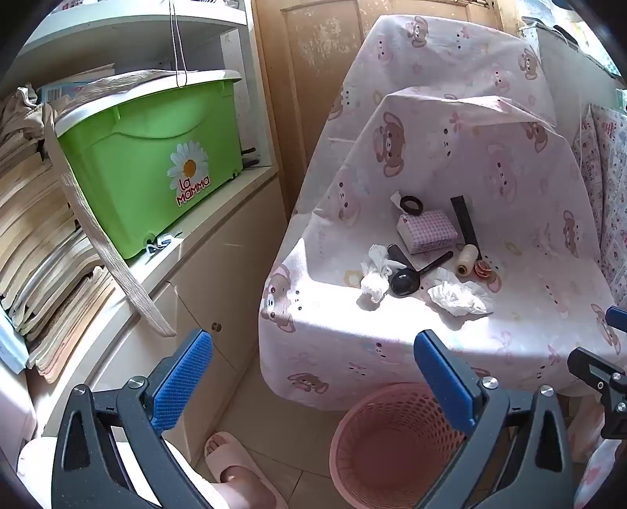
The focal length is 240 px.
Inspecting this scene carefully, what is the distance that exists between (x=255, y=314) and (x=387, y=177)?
48.4 centimetres

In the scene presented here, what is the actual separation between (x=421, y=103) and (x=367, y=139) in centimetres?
9.9

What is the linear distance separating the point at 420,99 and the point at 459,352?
12.57 inches

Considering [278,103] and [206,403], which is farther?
[278,103]

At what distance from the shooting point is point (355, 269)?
0.292m

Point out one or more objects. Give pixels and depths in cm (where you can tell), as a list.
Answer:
- green box (156, 164): 31.9 cm
- pink bear-print cloth (509, 219): 27.9 cm
- pink mesh wastebasket (388, 442)

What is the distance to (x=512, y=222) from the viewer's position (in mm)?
279

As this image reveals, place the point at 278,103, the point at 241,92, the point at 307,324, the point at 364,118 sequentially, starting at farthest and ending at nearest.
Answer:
the point at 278,103, the point at 241,92, the point at 364,118, the point at 307,324

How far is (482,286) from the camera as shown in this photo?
24.0 cm

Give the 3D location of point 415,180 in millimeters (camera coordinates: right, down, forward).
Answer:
(151, -118, 314)

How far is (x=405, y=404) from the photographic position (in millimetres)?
385

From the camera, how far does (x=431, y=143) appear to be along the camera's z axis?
26.7cm

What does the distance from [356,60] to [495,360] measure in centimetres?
53.3

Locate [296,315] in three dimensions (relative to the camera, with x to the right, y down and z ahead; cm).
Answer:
(-1.6, 5.6, 24.7)

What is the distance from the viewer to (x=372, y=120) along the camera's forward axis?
298 mm

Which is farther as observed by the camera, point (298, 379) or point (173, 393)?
point (298, 379)

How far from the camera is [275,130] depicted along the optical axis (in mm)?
699

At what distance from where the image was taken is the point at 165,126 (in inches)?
12.02
